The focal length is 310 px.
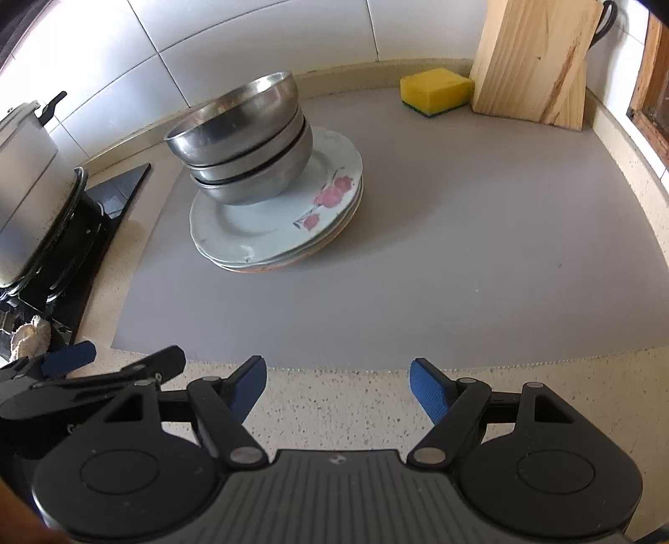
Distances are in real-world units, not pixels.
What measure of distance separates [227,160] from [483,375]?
23.7 cm

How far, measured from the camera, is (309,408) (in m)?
0.202

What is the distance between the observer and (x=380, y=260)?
24.4cm

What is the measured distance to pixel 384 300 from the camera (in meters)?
0.226

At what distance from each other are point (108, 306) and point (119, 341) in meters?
0.065

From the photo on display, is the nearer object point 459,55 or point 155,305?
point 155,305

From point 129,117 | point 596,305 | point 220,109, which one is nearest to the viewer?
point 596,305

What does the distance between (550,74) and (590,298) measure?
0.262 m

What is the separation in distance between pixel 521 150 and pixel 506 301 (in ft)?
0.641

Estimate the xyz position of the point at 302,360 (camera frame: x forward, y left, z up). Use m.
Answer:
(0.220, 0.025, -0.051)

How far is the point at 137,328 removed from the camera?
0.272m

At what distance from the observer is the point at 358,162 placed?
0.256 m

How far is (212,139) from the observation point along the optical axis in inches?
7.45

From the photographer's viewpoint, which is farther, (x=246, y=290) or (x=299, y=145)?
(x=246, y=290)

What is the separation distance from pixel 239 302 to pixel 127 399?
189 mm

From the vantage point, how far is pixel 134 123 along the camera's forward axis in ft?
1.449

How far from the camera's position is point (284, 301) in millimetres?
246

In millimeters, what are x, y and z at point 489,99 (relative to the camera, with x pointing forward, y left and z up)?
(289, -186, 232)

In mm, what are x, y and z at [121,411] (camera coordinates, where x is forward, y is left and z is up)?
(66, 60, -34)

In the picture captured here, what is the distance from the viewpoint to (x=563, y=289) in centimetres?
19.7

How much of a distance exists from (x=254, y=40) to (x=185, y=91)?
0.157 m

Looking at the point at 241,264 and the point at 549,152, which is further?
the point at 549,152

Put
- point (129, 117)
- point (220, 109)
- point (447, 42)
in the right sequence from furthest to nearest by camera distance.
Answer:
point (129, 117), point (447, 42), point (220, 109)
